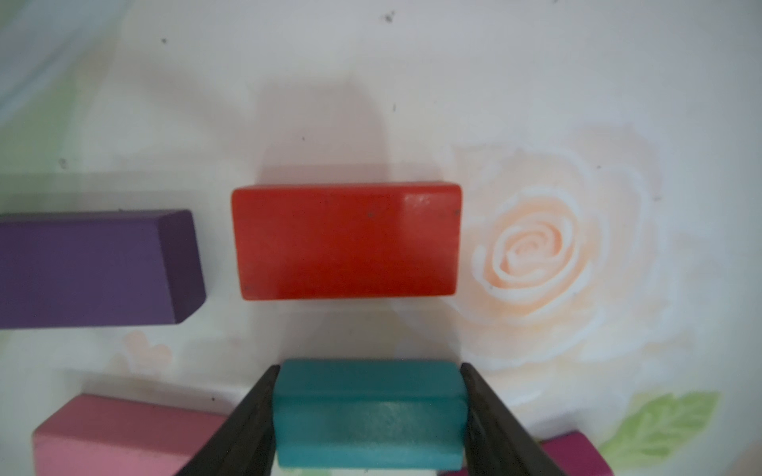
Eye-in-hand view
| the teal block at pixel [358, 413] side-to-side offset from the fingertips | left: 0.4 cm |
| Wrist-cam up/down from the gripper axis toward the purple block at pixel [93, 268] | up |
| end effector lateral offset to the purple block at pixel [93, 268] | left: 7.8 cm |
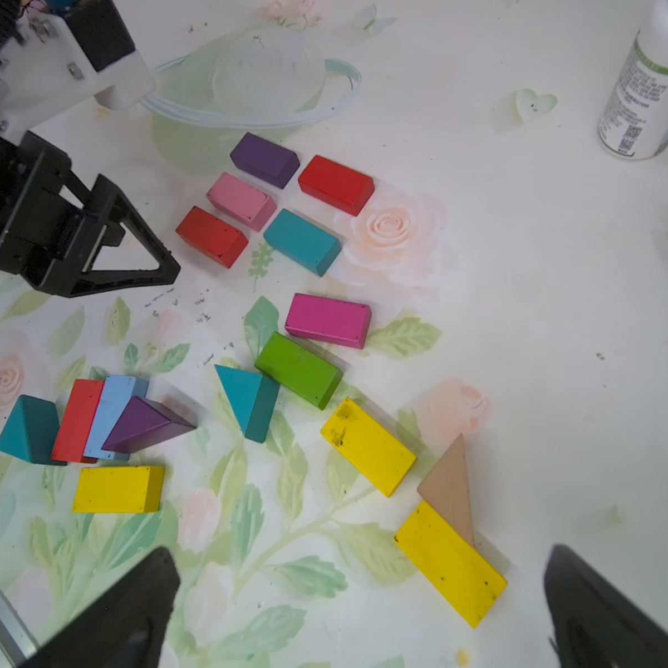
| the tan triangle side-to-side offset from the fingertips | right: 4.7 cm |
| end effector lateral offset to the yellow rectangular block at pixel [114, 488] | left: 17.7 cm |
